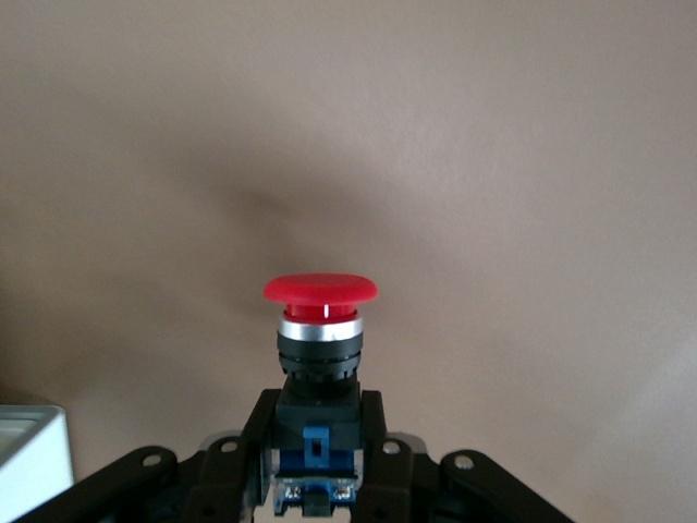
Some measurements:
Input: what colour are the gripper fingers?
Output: Black
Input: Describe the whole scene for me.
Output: A black gripper at the bottom of the frame is holding a mushroom-style push button with a red cap, a silver ring and a dark body with blue parts below. Behind it is a plain beige surface with soft shadows. The corner of a white or pale grey object shows at the lower left.
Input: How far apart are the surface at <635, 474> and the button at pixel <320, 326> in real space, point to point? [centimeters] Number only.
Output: 37.3
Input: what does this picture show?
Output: A red mushroom-head push button held upright between black gripper fingers against a plain beige background.
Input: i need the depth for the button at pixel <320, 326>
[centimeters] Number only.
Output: 13.6
